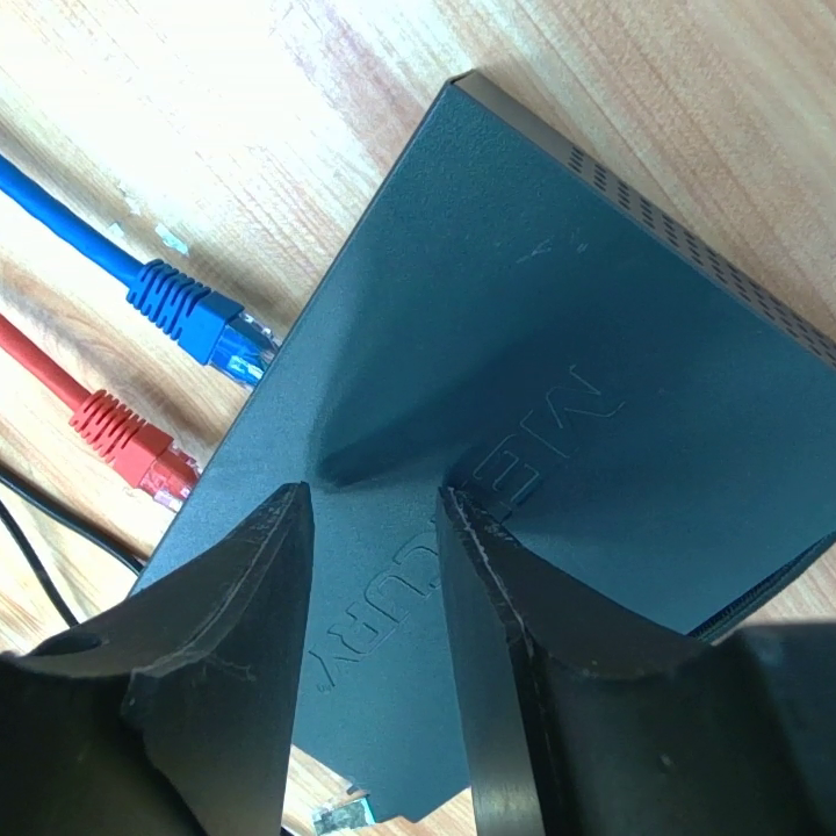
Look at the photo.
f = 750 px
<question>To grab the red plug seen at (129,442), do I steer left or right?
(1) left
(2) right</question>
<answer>(1)</answer>
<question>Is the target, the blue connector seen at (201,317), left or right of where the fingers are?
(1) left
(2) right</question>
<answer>(1)</answer>
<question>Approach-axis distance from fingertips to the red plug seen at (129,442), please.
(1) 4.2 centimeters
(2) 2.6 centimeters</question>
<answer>(2)</answer>
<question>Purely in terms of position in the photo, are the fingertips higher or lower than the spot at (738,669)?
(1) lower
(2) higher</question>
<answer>(2)</answer>
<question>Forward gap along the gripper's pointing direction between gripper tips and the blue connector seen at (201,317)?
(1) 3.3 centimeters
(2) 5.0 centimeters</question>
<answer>(1)</answer>
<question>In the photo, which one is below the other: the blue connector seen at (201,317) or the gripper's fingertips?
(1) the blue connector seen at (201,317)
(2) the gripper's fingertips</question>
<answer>(2)</answer>
